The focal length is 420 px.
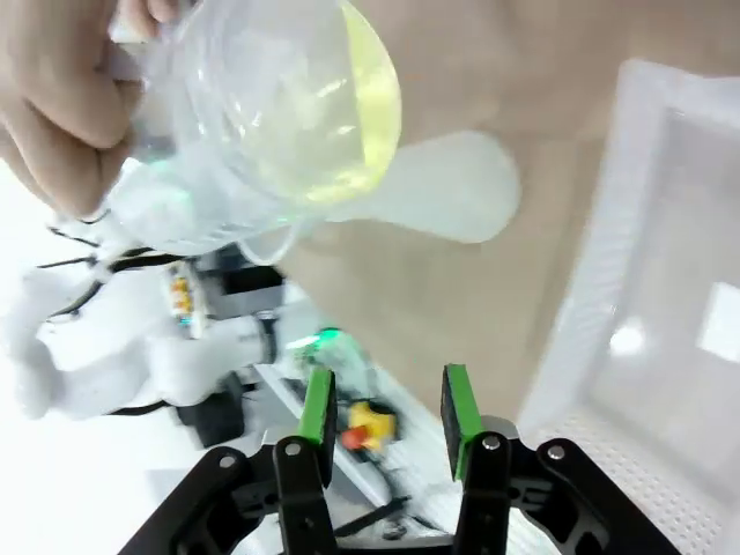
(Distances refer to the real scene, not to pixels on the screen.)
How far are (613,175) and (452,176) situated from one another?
0.13 metres

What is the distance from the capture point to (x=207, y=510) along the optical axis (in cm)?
8.2

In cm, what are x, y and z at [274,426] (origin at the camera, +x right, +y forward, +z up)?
(-31.0, 124.3, -44.3)

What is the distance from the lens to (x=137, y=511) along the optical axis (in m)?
2.13

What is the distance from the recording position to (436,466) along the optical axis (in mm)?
714

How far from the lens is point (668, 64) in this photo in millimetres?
220

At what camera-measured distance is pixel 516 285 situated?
1.220ft

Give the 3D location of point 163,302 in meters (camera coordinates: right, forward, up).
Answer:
(-1.689, 3.090, -0.138)

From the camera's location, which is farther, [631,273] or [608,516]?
[631,273]

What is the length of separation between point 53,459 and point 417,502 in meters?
2.65

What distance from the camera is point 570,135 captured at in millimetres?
302

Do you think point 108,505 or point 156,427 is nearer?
point 108,505

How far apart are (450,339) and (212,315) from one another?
208.9 cm

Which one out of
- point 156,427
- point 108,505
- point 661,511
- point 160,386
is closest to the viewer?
point 661,511

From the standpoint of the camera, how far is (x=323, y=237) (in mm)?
635

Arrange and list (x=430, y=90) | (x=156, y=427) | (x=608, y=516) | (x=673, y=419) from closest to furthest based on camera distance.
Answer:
(x=608, y=516)
(x=673, y=419)
(x=430, y=90)
(x=156, y=427)

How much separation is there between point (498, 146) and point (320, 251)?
0.36 metres

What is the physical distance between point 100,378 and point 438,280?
2.285 ft

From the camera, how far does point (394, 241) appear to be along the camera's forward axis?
0.50 meters

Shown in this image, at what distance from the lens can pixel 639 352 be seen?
0.28m

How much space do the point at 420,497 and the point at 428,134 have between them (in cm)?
67.9

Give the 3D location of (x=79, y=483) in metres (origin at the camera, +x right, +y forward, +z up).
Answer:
(-1.930, 2.039, -1.305)

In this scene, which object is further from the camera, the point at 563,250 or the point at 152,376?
the point at 152,376
